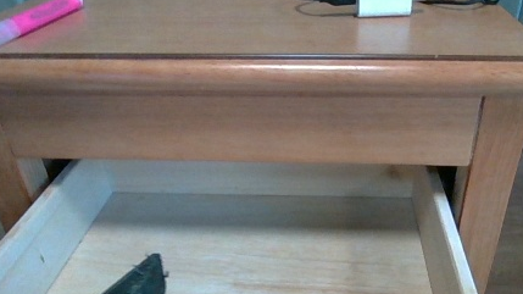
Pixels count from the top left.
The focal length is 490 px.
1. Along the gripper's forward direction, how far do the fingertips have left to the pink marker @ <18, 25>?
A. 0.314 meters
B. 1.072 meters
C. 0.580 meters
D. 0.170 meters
A. 0.314 meters
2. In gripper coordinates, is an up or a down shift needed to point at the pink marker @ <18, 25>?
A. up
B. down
B. down
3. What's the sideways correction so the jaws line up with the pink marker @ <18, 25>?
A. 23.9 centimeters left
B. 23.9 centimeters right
A. 23.9 centimeters left
